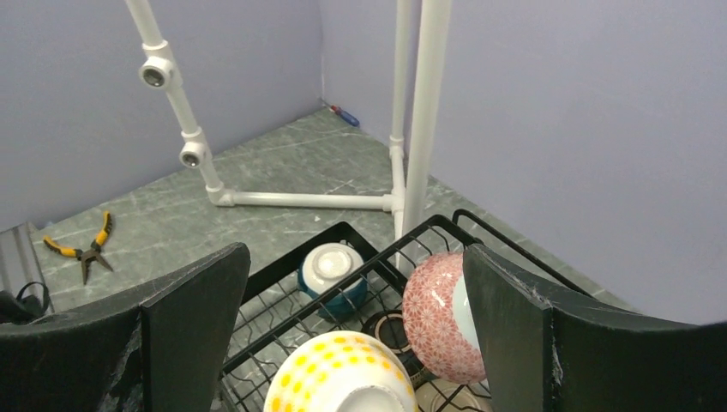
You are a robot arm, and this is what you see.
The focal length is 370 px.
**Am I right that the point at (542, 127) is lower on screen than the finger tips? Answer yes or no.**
No.

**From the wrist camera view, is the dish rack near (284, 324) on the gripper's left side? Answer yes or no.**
Yes.

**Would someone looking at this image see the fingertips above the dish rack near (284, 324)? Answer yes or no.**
Yes.

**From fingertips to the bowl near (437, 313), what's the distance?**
~17.3 cm.

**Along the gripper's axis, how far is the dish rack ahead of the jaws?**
~4.5 cm.

